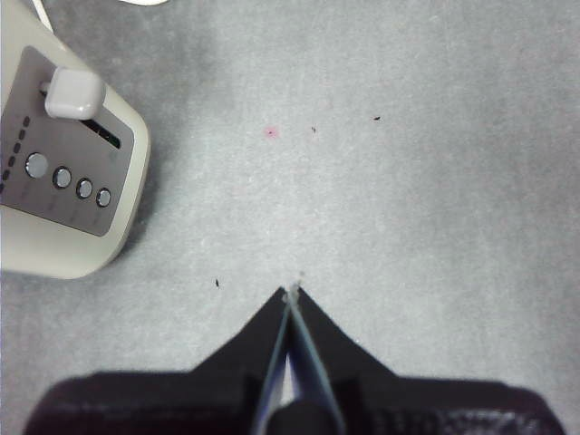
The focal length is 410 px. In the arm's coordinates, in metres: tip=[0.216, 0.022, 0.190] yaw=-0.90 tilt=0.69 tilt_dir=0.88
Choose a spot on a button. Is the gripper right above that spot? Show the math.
Button: pixel (37, 163)
Where the gripper would land: (335, 321)
Error right in the picture ~ -0.152 m
Error up in the picture ~ 0.077 m
Picture right, in the arm's axes = (cos(yaw), sin(yaw)) = (cos(-0.90), sin(-0.90)) = (0.622, -0.783)
Picture up, in the arm's axes = (-sin(yaw), cos(yaw)) = (0.783, 0.622)
Move = error right * picture right + error up * picture up = -0.152 * (0.622, -0.783) + 0.077 * (0.783, 0.622) = (-0.034, 0.167) m
Goal = tip + move = (0.216, 0.022) + (-0.034, 0.167) = (0.182, 0.189) m
Length of the move = sqrt((-0.034)**2 + 0.167**2) = 0.170 m
Lined up (within 0.02 m)? 0.170 >= 0.02, so no
